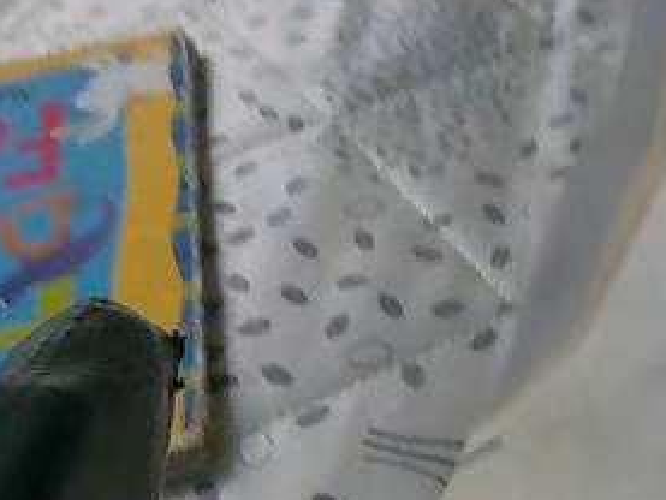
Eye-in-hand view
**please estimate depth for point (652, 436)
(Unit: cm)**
12.7 cm

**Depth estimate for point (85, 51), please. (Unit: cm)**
36.5 cm

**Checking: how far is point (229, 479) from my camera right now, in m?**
0.220 m

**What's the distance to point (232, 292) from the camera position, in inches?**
10.5 in

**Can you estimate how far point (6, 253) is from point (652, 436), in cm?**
20.7 cm

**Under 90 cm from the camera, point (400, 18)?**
yes

